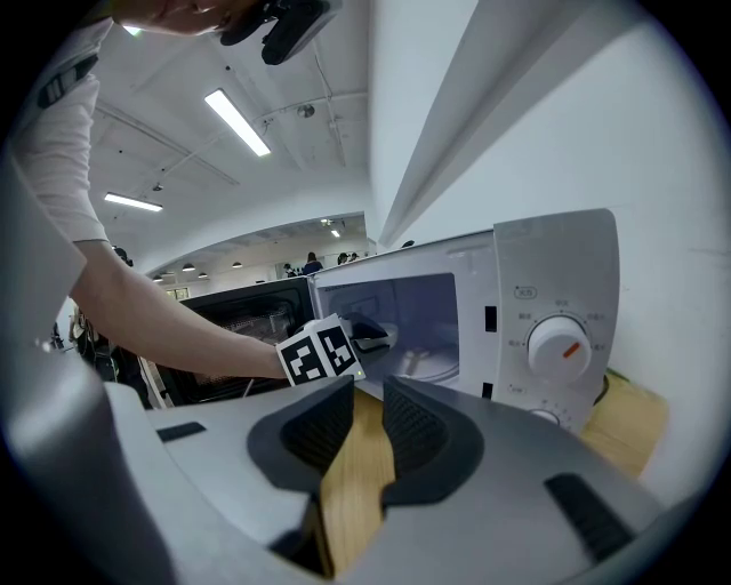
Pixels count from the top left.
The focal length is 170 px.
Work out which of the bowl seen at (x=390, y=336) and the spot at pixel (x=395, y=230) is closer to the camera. the bowl seen at (x=390, y=336)
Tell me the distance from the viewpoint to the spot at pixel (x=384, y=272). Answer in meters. around 0.214 meters
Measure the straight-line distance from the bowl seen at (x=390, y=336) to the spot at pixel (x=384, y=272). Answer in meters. around 0.175 meters
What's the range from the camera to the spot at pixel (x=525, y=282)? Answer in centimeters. around 8.6 centimeters
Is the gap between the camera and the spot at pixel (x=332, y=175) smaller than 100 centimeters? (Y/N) N
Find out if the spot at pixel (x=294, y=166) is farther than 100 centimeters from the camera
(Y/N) Y
